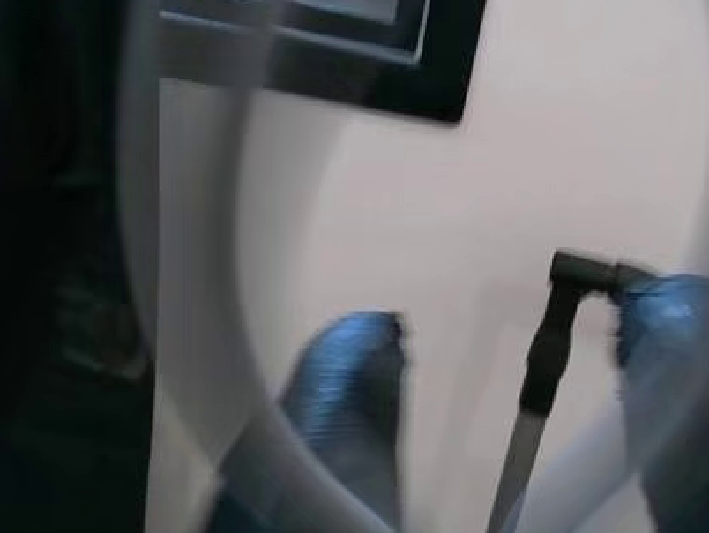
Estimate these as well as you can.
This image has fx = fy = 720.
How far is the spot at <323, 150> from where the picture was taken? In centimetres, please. 50.3cm
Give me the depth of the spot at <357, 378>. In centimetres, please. 7.9cm
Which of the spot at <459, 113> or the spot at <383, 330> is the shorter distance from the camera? the spot at <383, 330>
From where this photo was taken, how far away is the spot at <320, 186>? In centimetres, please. 51.1cm
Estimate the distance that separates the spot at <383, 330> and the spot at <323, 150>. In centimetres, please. 42.3cm
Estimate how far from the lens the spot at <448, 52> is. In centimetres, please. 47.8cm
